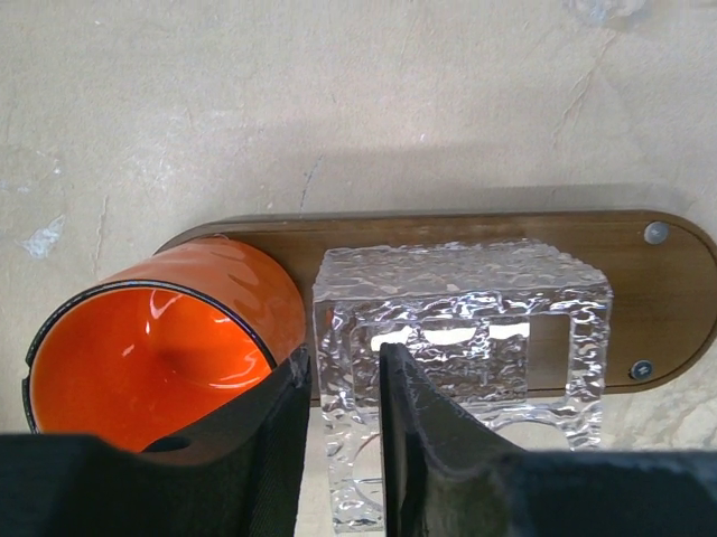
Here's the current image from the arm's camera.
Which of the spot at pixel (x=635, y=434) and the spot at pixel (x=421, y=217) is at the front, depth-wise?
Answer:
The spot at pixel (x=421, y=217)
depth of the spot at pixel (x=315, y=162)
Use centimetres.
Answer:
25.4 cm
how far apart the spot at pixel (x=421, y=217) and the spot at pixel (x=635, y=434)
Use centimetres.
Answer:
20.3 cm
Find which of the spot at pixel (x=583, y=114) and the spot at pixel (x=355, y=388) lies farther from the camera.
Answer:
The spot at pixel (x=583, y=114)
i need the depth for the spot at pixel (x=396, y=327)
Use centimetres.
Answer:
16.0 cm
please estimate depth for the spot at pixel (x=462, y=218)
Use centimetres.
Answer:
23.6 cm
